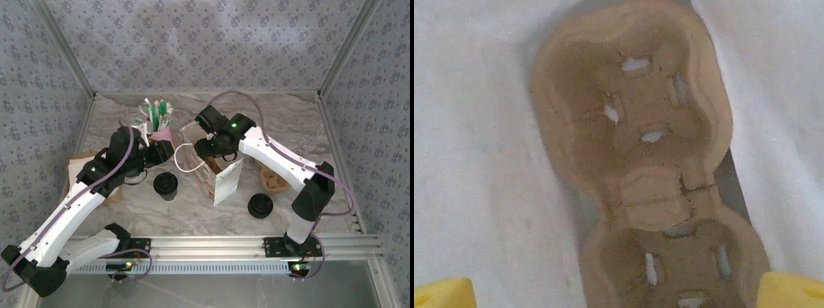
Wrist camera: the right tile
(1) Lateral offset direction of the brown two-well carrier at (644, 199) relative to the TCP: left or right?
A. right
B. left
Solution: A. right
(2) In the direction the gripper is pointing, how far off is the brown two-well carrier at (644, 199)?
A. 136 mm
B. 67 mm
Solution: A. 136 mm
